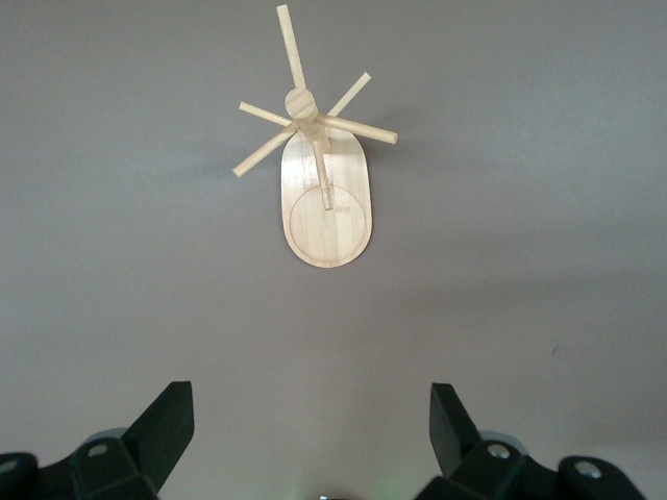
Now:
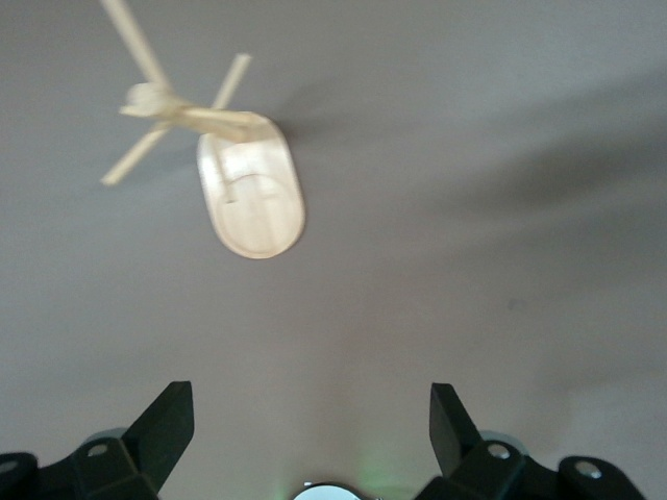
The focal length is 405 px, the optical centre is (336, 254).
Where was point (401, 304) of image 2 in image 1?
[448, 333]
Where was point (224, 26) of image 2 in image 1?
[329, 43]
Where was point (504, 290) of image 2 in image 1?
[549, 335]
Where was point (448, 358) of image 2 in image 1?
[483, 394]
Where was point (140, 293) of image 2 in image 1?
[196, 280]
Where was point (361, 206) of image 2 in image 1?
[426, 233]
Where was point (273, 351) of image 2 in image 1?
[315, 359]
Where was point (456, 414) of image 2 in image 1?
on the gripper
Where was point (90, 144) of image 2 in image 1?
[178, 130]
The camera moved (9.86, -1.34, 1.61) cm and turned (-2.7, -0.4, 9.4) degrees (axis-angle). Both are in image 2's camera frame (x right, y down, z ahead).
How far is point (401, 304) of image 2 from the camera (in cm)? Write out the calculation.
Match in image 1: (448, 333)
Lens distortion: small
With the camera's turn undone = (448, 333) rotated by (2.7, 0.4, -9.4) degrees = (460, 294)
Disparity in x = 460 - 401 = 59 px
Pixels from centre = 460 - 336 = 124 px
Depth = (focal length × move right - pixels from centre × move ahead) / disparity = (405 × 9.86 - 124 × 1.61) / 59 = (3993.3 - 199.64) / 59 = 3793.66 / 59 = 64.3 cm
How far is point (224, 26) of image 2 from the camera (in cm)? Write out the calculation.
Match in image 1: (329, 43)
Lens distortion: small
With the camera's turn undone = (329, 43) rotated by (2.7, 0.4, -9.4) degrees = (295, 22)
Disparity in x = 295 - 224 = 71 px
Pixels from centre = 295 - 336 = -41 px
Depth = (focal length × move right - pixels from centre × move ahead) / disparity = (405 × 9.86 - (-41) × 1.61) / 71 = (3993.3 - (-66.01)) / 71 = 4059.31 / 71 = 57.2 cm
